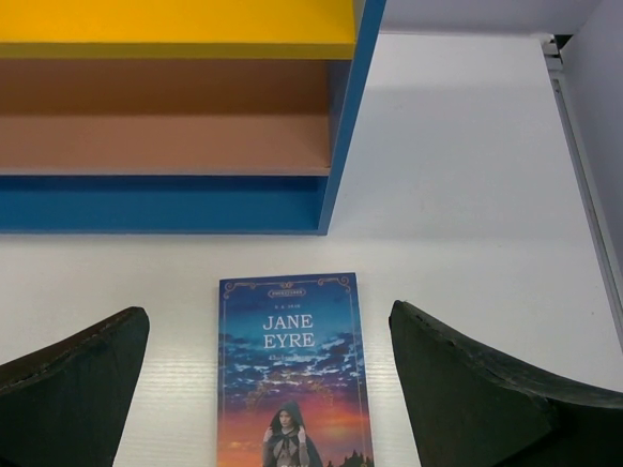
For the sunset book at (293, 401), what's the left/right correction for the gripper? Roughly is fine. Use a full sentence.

I need to move sideways to line up with the sunset book at (293, 401), and the move is 16 mm to the right.

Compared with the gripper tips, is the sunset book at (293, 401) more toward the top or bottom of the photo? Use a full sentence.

The sunset book at (293, 401) is nearer the bottom of the photo than the gripper tips.

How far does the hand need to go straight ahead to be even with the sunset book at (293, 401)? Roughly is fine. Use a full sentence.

Projected onto the approach axis, the distance from the fingertips to the sunset book at (293, 401) comes to 74 mm.

